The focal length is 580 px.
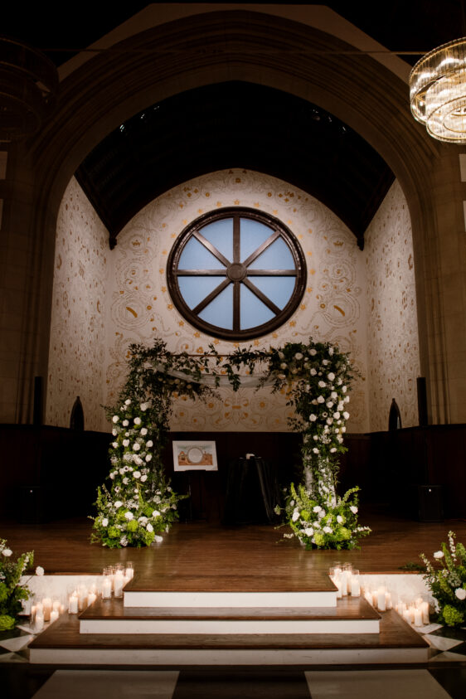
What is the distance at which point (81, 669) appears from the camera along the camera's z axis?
268 cm

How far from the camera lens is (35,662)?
275cm

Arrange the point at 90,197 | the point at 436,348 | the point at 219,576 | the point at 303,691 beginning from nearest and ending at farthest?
the point at 303,691
the point at 219,576
the point at 436,348
the point at 90,197

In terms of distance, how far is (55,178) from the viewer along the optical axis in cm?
701

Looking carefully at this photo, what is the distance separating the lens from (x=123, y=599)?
338 cm

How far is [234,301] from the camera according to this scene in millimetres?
10196

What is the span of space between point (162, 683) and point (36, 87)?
3875 millimetres

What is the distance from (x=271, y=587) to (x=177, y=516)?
2551mm

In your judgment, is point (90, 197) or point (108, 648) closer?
point (108, 648)

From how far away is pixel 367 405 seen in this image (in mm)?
10069

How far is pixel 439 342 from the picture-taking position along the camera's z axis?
6.56m

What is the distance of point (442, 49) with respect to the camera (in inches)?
138

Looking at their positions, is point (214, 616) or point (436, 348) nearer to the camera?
point (214, 616)

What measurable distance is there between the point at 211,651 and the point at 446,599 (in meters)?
1.42

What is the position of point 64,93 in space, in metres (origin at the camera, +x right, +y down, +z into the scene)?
(-2.06, -3.13, 6.95)

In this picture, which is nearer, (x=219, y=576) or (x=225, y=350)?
(x=219, y=576)

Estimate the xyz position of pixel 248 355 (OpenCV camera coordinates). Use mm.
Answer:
(180, 66, 6786)

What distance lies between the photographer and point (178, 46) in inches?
280

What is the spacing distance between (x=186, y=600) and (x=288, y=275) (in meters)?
7.65

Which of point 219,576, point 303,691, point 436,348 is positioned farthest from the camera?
point 436,348

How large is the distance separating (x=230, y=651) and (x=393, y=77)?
6630 mm

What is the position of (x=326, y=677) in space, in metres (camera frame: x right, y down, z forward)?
(0.41, 1.43, 2.56)

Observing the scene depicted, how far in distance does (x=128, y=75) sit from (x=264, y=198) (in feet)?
12.8
